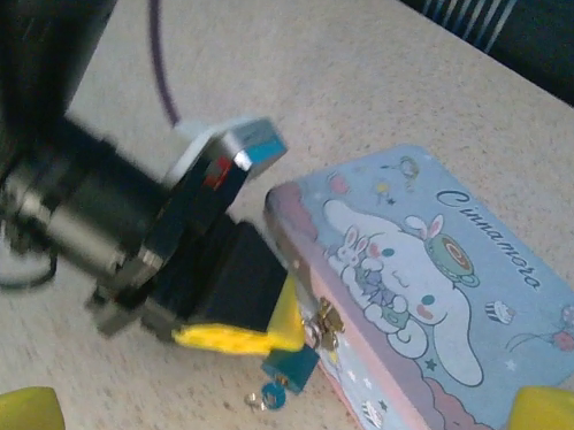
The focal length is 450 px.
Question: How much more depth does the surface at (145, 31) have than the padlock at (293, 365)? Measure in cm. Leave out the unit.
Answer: 29.5

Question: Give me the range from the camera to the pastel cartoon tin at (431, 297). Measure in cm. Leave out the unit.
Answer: 24.0

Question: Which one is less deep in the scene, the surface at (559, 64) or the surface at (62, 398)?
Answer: surface at (62, 398)

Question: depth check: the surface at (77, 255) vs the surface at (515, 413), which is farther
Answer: surface at (77, 255)

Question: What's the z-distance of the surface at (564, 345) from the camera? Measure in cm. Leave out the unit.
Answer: 23.1

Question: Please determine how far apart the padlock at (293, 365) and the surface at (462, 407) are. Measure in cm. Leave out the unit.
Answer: 8.2

